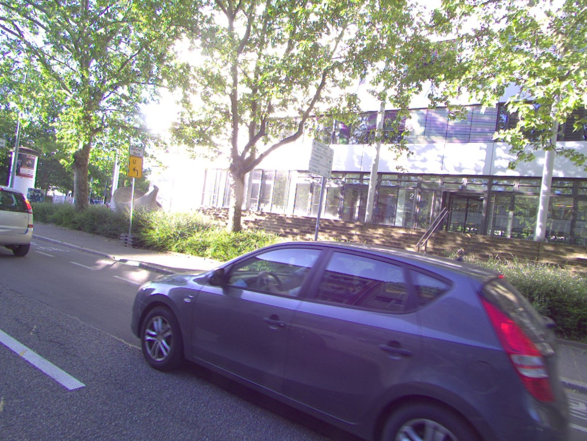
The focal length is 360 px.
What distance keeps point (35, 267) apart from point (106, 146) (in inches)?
507

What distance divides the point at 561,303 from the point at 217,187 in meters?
28.9

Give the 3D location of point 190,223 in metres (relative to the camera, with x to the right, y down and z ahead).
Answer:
(-3.81, 0.12, 13.77)

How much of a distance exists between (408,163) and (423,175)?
1128mm

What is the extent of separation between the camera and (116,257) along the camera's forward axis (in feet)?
35.9

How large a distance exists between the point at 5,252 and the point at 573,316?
13.1m

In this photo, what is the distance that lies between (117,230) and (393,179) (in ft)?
62.8

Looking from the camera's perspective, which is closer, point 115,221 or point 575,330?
point 575,330

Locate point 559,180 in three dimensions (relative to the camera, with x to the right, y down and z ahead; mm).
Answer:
(13041, -1903, 17147)

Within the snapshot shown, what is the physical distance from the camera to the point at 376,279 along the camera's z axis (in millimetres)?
3472

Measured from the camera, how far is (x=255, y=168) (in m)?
12.2

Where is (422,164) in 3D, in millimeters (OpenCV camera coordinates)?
(7538, -3115, 20730)

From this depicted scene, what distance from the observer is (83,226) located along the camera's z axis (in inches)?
640

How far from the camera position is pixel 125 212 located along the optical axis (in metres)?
14.6

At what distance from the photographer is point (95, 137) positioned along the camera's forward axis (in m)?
19.4

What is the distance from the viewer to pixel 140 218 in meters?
14.3

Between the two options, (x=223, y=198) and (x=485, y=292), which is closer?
(x=485, y=292)

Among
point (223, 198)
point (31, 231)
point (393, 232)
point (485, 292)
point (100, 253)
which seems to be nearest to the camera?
point (485, 292)

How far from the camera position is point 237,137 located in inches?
470

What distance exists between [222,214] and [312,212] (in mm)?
7418

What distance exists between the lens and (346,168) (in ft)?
77.1

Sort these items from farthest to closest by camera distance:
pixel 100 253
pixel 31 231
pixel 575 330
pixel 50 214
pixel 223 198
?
pixel 223 198
pixel 50 214
pixel 100 253
pixel 31 231
pixel 575 330

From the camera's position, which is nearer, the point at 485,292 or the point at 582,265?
the point at 485,292
